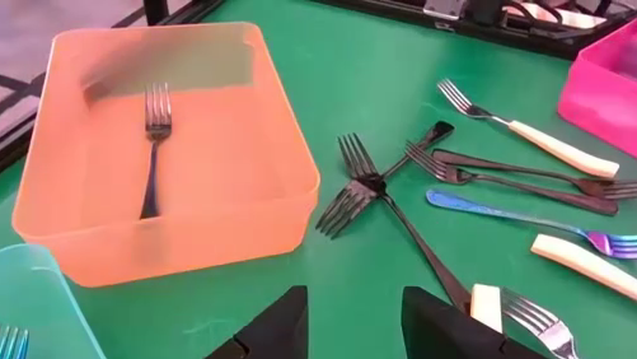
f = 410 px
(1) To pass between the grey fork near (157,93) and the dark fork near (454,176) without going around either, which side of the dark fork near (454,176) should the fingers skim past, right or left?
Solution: Left.
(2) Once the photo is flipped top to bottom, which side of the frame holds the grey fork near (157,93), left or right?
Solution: Left.
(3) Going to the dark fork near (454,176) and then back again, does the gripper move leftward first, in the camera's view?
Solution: No.
